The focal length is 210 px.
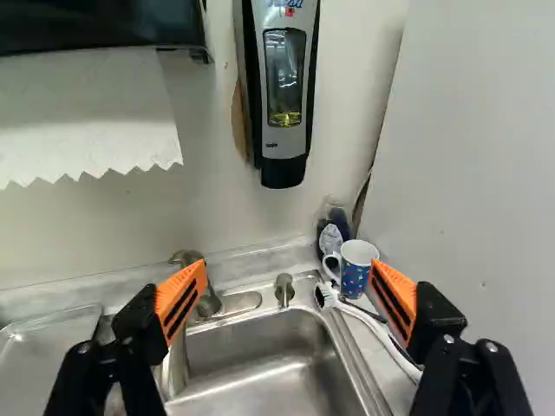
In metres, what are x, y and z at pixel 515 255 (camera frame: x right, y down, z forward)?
(0.273, 0.045, 0.238)

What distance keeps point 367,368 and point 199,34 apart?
1.874ft

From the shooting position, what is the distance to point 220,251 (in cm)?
56.6

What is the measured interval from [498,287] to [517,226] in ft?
0.277

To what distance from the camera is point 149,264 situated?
52.5 centimetres

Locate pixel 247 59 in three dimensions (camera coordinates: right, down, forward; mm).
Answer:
(-55, -225, 292)

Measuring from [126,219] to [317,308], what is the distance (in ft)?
1.608

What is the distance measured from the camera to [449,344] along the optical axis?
100mm

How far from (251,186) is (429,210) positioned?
1.170ft

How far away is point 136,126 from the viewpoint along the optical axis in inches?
8.19

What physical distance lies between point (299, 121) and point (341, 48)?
0.557 feet

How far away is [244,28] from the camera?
270 millimetres

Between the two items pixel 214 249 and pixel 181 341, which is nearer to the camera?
pixel 181 341

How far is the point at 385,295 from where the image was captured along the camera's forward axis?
0.151 meters

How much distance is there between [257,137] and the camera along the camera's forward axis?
34.4 centimetres

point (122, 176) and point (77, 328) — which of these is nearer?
point (122, 176)

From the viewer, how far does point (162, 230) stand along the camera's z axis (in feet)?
1.586

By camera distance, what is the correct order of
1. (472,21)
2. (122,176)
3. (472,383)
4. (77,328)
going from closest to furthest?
(472,383) → (472,21) → (122,176) → (77,328)

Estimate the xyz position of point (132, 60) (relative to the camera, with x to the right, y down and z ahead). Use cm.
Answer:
(-14.0, -14.3, 18.3)

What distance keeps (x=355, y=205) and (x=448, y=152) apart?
0.275 metres

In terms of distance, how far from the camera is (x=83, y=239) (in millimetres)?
441

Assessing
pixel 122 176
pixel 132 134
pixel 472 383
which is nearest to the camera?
pixel 472 383

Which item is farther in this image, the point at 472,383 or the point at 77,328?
the point at 77,328
